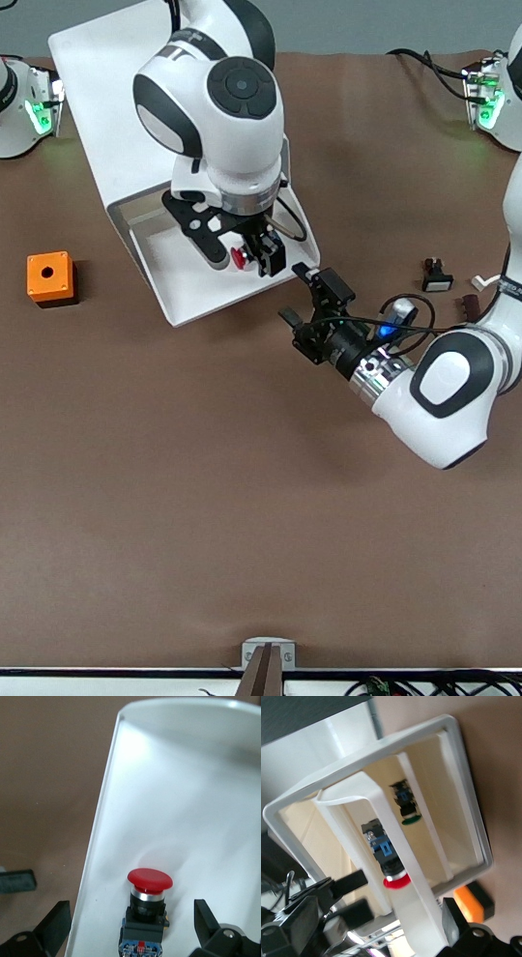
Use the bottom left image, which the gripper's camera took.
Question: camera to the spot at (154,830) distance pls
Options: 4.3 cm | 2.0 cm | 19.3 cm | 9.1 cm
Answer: 19.3 cm

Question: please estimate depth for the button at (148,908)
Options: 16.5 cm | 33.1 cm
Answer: 16.5 cm

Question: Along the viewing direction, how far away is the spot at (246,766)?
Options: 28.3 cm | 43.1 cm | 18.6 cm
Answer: 18.6 cm

